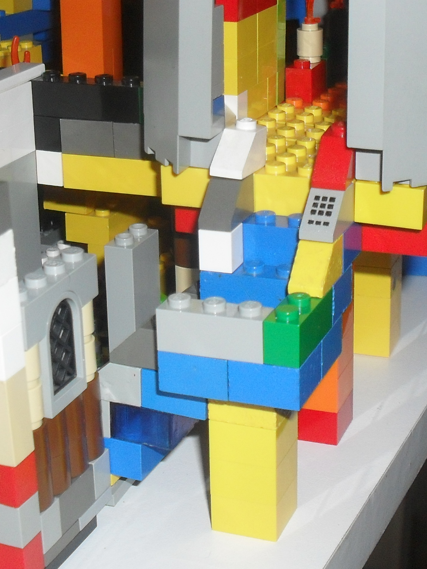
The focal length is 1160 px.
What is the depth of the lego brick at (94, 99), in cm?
31.7
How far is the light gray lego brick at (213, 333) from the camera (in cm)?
24.8
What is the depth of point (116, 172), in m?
0.295
